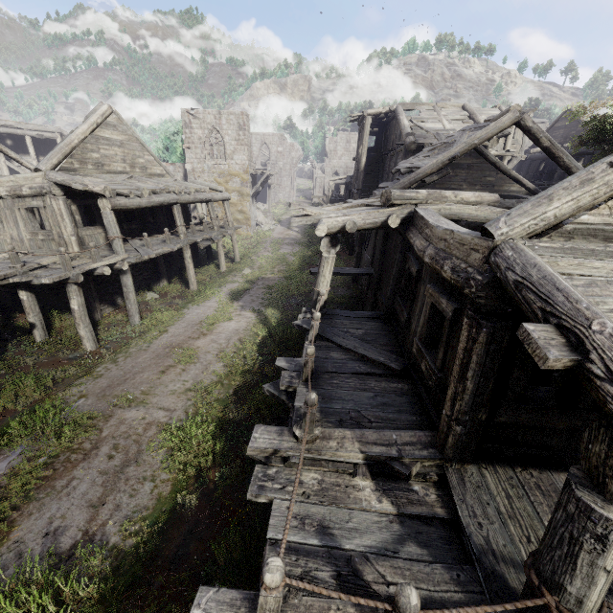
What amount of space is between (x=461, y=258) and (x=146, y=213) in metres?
16.5

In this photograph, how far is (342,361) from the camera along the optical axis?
6.85 metres

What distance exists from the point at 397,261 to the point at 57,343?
12.3 meters

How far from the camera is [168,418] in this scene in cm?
766

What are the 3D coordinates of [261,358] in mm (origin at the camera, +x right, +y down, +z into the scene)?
(-1542, 1807, 10609)

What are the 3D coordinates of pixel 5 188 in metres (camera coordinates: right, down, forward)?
(-11.85, -4.65, 12.05)

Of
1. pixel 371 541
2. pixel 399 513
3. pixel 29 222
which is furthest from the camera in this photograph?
pixel 29 222

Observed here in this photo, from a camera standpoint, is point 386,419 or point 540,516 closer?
point 540,516

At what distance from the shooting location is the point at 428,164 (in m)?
11.8

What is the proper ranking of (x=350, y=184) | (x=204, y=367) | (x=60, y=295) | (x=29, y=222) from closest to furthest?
1. (x=204, y=367)
2. (x=29, y=222)
3. (x=60, y=295)
4. (x=350, y=184)

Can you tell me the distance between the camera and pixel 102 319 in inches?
528

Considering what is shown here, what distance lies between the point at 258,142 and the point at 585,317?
56.3 m

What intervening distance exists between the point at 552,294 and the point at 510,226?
130 cm

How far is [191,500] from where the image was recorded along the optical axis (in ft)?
19.2

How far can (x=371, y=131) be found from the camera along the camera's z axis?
28656 mm

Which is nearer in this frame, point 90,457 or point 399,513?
point 399,513

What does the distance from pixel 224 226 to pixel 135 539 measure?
19.2m

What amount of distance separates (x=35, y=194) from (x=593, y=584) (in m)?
17.1

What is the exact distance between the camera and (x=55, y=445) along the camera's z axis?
6711 mm

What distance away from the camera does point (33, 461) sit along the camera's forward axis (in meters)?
6.37

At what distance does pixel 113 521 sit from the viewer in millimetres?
5301

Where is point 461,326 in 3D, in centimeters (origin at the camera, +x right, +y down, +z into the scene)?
(221, 28, 439)

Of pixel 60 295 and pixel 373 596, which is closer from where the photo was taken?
pixel 373 596
